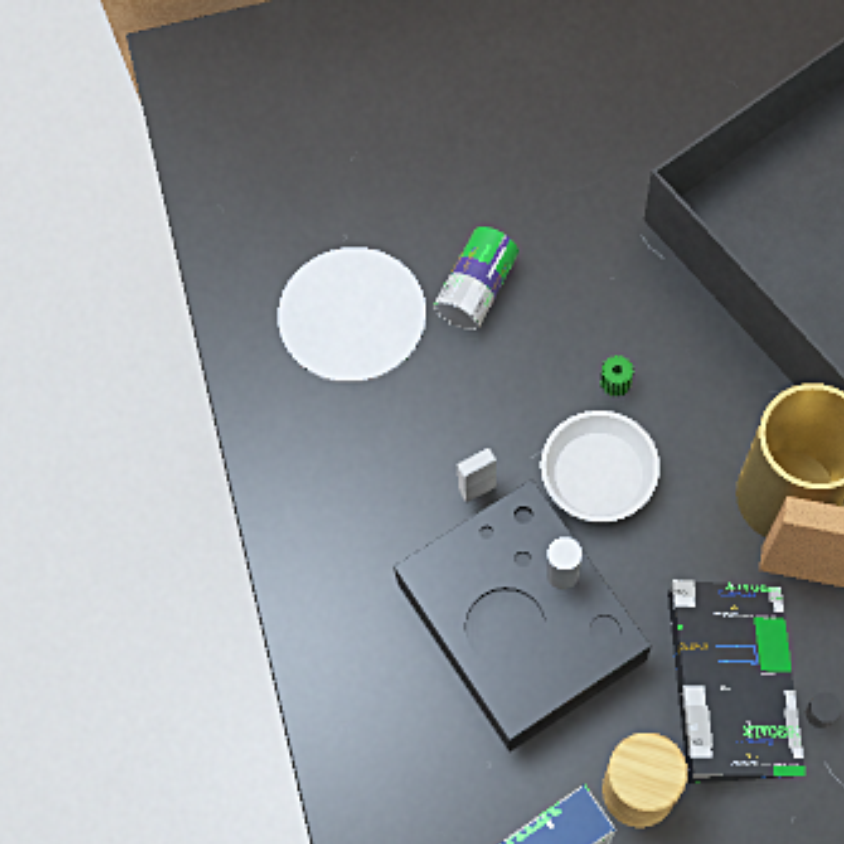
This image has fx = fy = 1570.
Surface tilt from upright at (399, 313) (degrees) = 90
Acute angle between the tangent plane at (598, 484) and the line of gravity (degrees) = 90
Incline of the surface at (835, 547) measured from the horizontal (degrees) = 90
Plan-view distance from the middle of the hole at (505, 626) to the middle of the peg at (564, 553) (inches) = 2
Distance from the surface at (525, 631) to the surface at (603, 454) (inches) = 5
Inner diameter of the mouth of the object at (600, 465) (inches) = 3
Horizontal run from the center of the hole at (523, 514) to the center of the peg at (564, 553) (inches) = 2
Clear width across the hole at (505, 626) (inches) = 2
